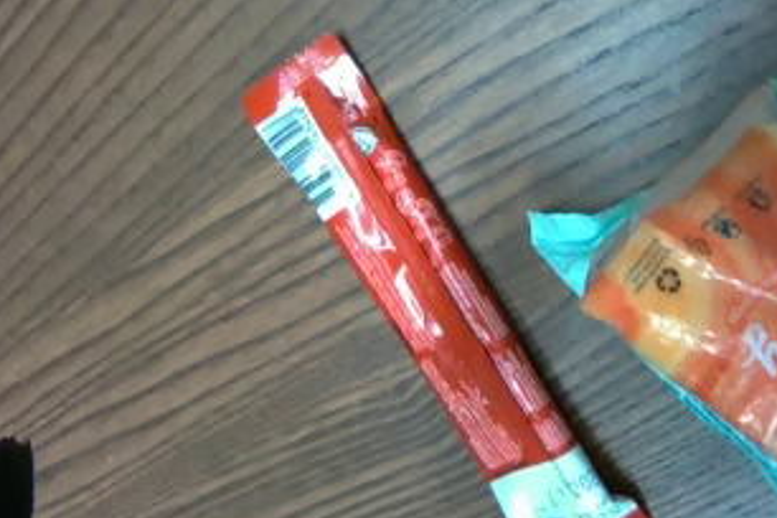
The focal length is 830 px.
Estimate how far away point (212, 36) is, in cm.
23.7
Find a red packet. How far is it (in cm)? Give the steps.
Location: (316, 110)
Endpoints: (404, 341), (489, 286)
Apparent size = √((489 - 404)² + (341 - 286)²) = 101 px
Physical size ≈ 2.7 cm
Depth = focal length · physical size / apparent size = 830 · 2.7 / 101 = 22.2 cm
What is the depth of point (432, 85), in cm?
21.8
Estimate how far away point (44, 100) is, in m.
0.259
